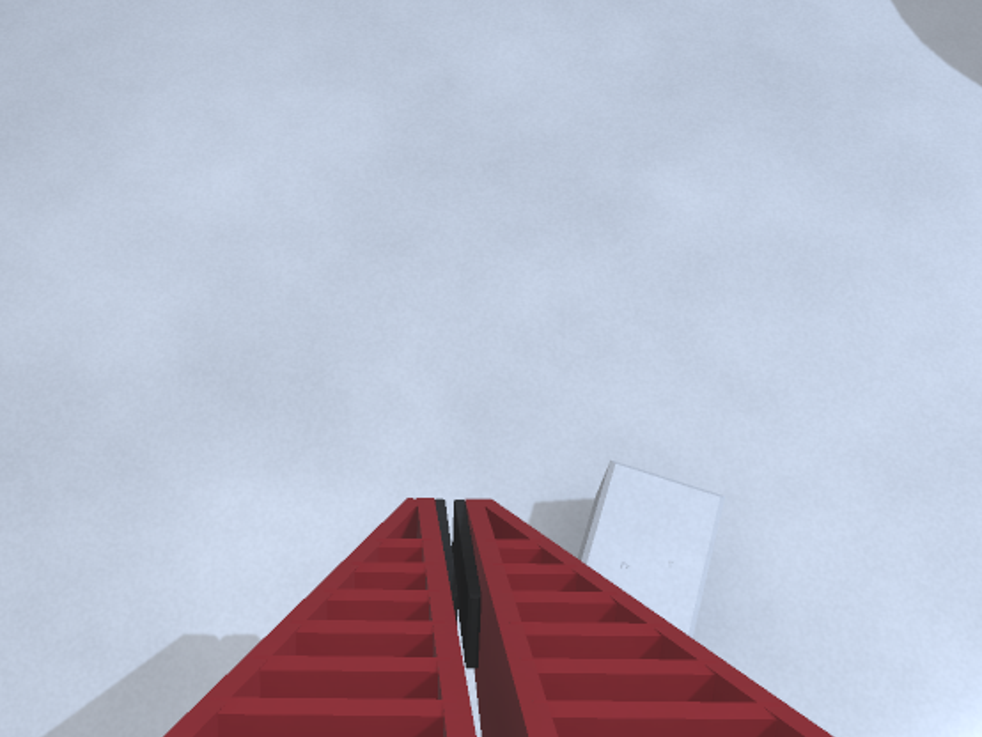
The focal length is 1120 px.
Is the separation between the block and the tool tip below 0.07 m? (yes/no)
Yes
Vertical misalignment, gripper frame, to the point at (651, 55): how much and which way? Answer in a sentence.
The gripper's vertical error to the point at (651, 55), expressed in its own frame, is 0.052 m up.
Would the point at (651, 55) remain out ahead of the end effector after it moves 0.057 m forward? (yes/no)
Yes
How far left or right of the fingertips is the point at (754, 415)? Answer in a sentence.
Lining my fingers up with the point at (754, 415) takes a sideways move of 0.058 m to the right.
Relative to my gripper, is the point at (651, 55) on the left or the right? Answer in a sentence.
From the hand's current position, the point at (651, 55) is to the right.
